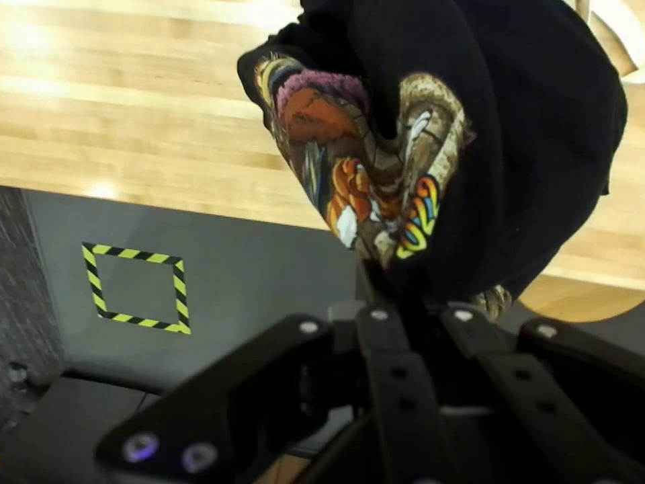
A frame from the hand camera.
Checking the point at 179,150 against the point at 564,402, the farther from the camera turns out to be the point at 179,150.
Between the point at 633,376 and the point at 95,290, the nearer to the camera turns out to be the point at 633,376.
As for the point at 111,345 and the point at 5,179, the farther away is the point at 111,345.
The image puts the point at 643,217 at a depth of 73 cm.
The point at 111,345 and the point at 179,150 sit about 205 cm from each other.
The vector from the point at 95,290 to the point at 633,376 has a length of 248 cm.
